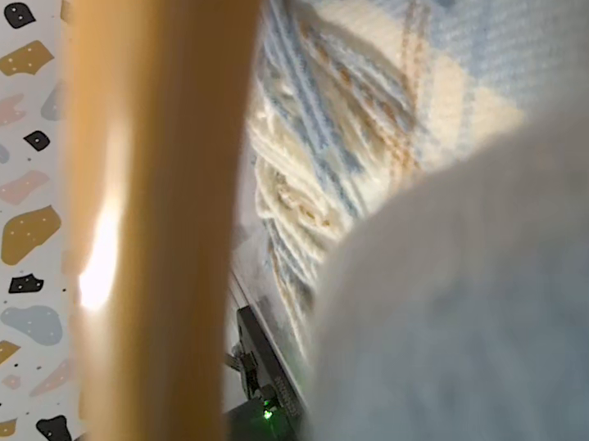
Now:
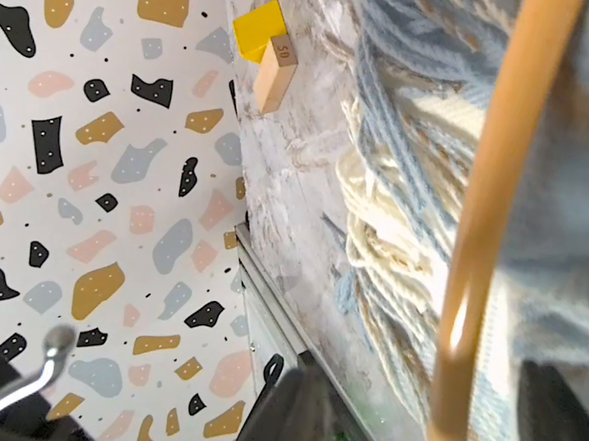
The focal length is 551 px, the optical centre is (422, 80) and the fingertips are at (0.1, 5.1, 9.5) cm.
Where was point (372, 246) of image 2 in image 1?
[280, 195]
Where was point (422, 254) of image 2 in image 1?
[330, 206]
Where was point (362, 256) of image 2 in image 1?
[269, 207]
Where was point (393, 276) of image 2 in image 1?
[301, 231]
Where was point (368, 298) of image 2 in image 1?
[278, 256]
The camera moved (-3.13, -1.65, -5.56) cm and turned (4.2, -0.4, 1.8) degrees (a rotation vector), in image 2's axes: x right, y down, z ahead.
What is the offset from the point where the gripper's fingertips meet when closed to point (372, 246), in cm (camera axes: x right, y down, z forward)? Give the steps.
Same point in image 1: (280, 195)
Lens distortion: small
With the camera's turn undone = (280, 195) rotated by (-4.2, 0.4, -1.8) degrees = (286, 242)
Shift in x = 286 - 372 = -86 px
Pixels from centre = 286 - 422 = -136 px
Depth = (focal length * move right - pixels from centre * move ahead) / shift = (551 * (-3.13) - (-136) * (-5.56)) / (-86) = (-1724.63 - 756.16) / (-86) = -2480.79 / (-86) = 28.8 cm
Right of the camera ≈ -2.6 cm
Down from the camera ≈ 8.1 cm
From the fingertips = (right, down, depth) - fingertips = (-2.6, 8.1, 28.8) - (0.1, 5.1, 9.5) = (-2.7, 3.0, 19.3) cm
Is that point where the fingertips would close? no
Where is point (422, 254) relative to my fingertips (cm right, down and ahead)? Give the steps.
Same point in image 1: (330, 206)
Lens distortion: small
With the camera's turn undone = (330, 206) rotated by (-4.2, 0.4, -1.8) degrees = (337, 252)
Shift in x = 337 - 422 = -85 px
Pixels from centre = 337 - 422 = -85 px
Depth = (focal length * move right - pixels from centre * move ahead) / shift = (551 * (-3.13) - (-85) * (-5.56)) / (-85) = (-1724.63 - 472.6) / (-85) = -2197.23 / (-85) = 25.8 cm
Right of the camera ≈ 0.0 cm
Down from the camera ≈ 7.6 cm
From the fingertips = (right, down, depth) - fingertips = (0.0, 7.6, 25.8) - (0.1, 5.1, 9.5) = (-0.1, 2.5, 16.3) cm
Is that point where the fingertips would close? no
